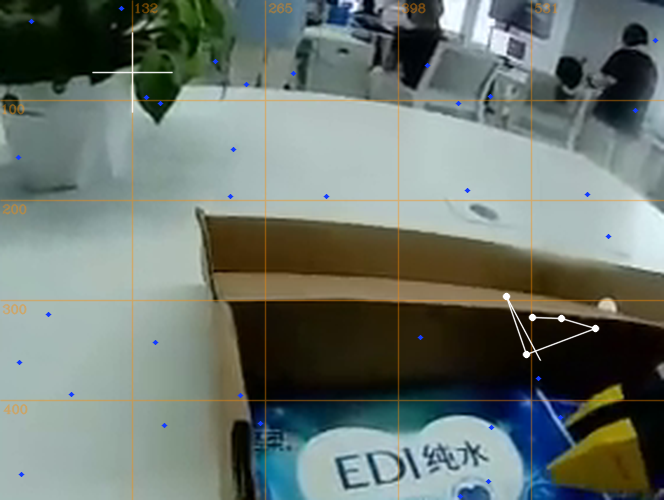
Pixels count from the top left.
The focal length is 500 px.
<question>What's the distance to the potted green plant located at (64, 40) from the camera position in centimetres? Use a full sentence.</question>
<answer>From the lens, the potted green plant located at (64, 40) is about 36 centimeters away.</answer>
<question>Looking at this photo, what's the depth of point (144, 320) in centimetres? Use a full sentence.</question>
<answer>In this image, the depth of point (144, 320) is roughly 31 centimeters.</answer>
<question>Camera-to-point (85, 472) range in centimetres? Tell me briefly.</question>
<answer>From the lens, point (85, 472) is about 20 centimeters away.</answer>
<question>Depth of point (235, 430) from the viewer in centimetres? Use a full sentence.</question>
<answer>In this image, the depth of point (235, 430) is roughly 14 centimeters.</answer>
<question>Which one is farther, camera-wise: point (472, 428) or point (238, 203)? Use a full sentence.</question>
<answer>Comparing point (472, 428) with point (238, 203), the object at greater depth is point (238, 203).</answer>
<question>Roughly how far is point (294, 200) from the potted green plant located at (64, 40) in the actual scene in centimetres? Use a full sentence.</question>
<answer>Taking depth into account, point (294, 200) and the potted green plant located at (64, 40) are 28 centimeters apart.</answer>
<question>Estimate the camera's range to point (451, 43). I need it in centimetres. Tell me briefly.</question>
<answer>From the lens, point (451, 43) is about 241 centimeters away.</answer>
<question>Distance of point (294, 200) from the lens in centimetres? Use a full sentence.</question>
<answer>The distance from the camera to point (294, 200) comes out to 52 centimeters.</answer>
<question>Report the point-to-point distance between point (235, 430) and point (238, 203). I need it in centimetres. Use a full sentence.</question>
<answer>The segment joining point (235, 430) and point (238, 203) has a length of 37 centimeters.</answer>
